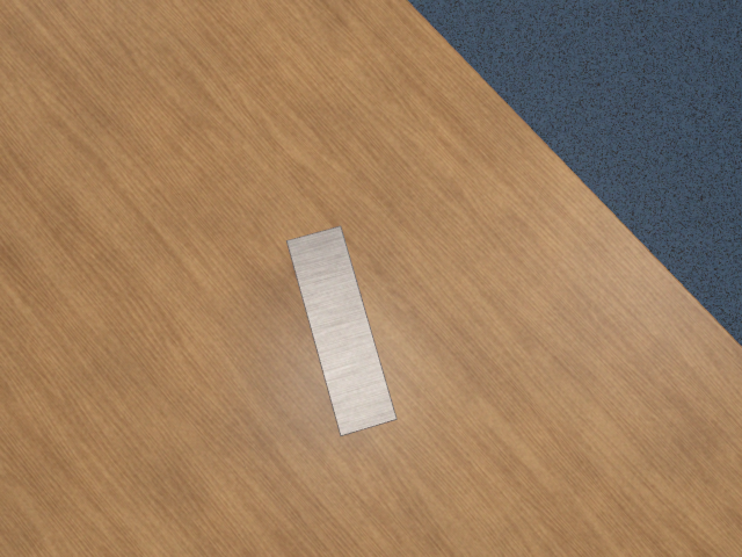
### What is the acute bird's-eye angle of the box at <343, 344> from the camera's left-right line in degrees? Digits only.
74

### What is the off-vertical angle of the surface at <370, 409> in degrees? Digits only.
90

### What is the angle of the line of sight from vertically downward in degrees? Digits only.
10

